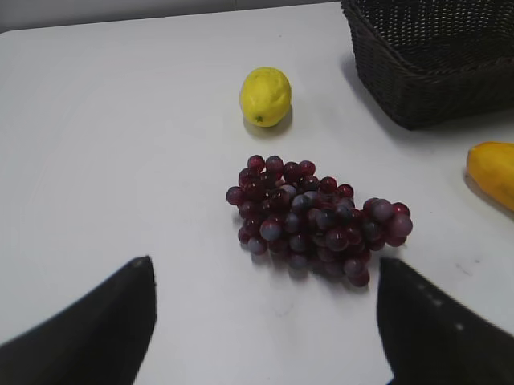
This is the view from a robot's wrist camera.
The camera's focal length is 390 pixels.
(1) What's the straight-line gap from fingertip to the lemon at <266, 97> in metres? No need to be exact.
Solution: 0.35
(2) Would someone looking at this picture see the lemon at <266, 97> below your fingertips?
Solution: no
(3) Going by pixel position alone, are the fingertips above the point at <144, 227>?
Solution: no
